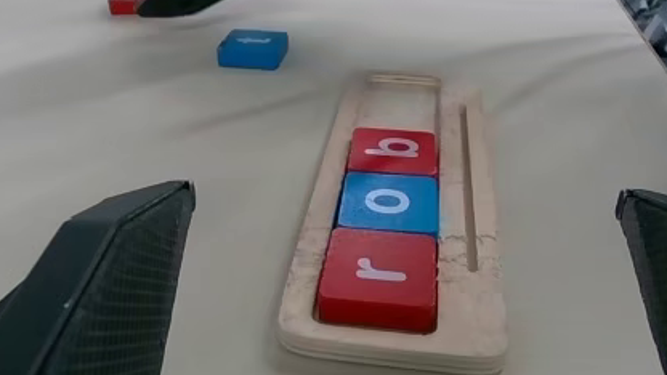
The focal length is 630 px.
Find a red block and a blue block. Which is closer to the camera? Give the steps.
Red block: pixel (380, 273), depth ≈ 16.5 cm
Blue block: pixel (393, 204), depth ≈ 19.1 cm
Compare the depths: 16.5 < 19.1
Closer: red block
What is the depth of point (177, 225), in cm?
9.4
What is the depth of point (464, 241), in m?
0.18
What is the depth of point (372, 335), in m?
0.15
